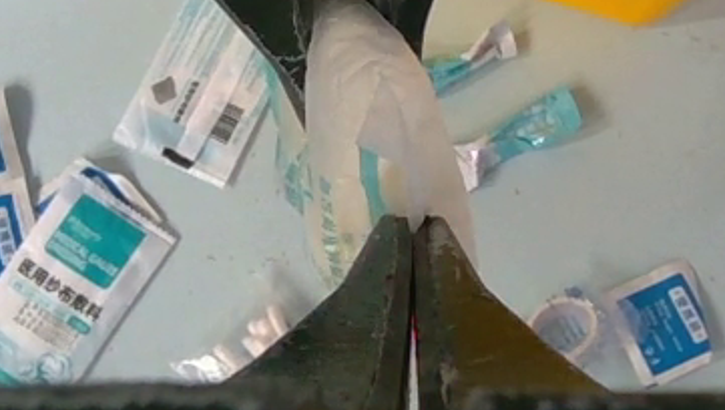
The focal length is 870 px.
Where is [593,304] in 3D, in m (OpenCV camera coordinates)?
(0.109, 0.046, 0.405)

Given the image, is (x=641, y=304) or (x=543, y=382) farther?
(x=641, y=304)

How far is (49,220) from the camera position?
0.415 metres

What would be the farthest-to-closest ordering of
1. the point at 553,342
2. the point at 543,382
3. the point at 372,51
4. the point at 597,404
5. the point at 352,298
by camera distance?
1. the point at 553,342
2. the point at 372,51
3. the point at 352,298
4. the point at 543,382
5. the point at 597,404

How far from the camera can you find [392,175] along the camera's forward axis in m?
0.142

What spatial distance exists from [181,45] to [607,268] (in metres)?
0.235

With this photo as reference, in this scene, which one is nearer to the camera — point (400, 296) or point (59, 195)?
point (400, 296)

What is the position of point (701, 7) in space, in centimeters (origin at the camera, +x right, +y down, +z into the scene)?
(17.6, -10.3, 43.1)

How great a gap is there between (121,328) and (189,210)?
62 millimetres

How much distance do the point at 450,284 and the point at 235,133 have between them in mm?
323

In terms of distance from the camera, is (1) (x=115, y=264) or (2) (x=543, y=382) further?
(1) (x=115, y=264)

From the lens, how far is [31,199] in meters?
0.420

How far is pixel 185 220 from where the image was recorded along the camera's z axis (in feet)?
1.379

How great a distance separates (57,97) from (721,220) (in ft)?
1.087

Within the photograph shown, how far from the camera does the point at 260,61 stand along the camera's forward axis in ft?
1.398

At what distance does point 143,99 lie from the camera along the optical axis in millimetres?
423

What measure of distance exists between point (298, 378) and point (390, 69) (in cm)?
7.3

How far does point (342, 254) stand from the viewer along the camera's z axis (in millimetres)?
158

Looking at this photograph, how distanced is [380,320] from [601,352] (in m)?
0.331

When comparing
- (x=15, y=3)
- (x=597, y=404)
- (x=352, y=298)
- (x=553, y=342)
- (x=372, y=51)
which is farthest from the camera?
(x=15, y=3)

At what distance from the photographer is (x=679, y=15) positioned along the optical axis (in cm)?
43.1

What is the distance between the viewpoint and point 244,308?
1.358 ft

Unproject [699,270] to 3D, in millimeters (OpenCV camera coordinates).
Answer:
(165, 32, 416)
